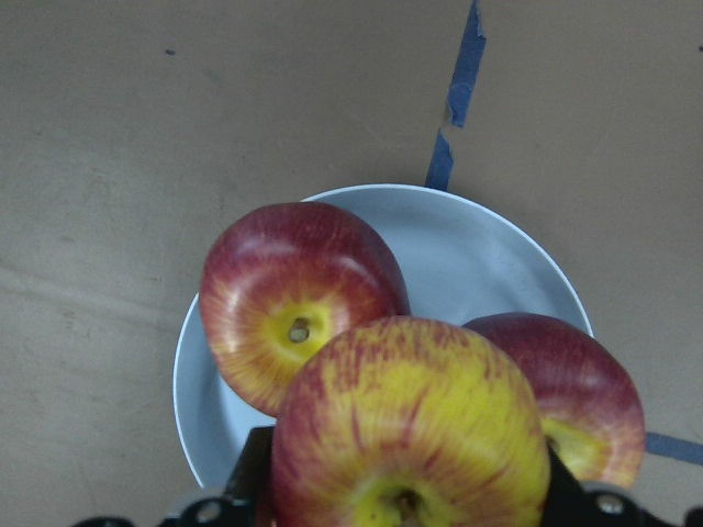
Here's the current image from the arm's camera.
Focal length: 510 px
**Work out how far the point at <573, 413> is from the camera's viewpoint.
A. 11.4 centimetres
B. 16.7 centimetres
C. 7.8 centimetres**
B

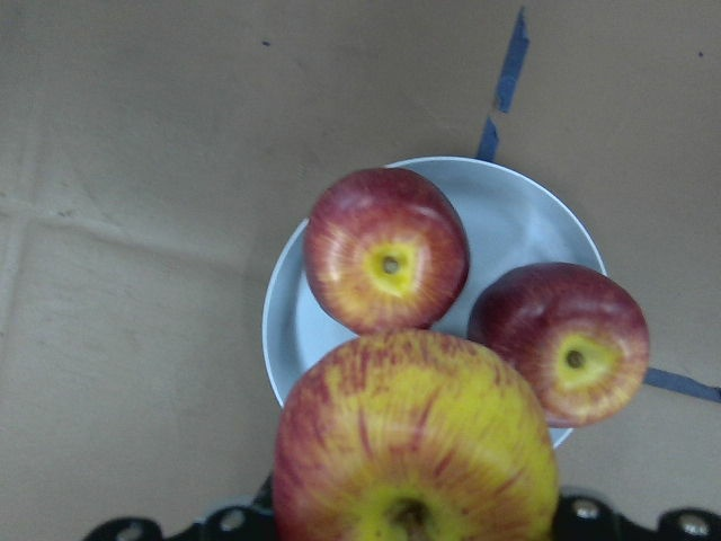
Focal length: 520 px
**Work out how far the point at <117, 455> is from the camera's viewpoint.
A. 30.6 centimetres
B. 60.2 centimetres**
A

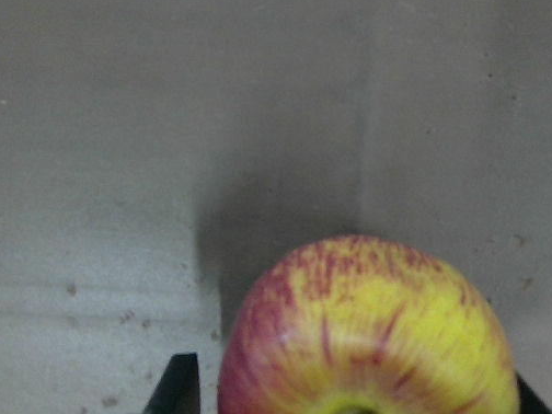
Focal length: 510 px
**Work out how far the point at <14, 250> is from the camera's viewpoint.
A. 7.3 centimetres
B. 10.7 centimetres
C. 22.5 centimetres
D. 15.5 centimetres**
D

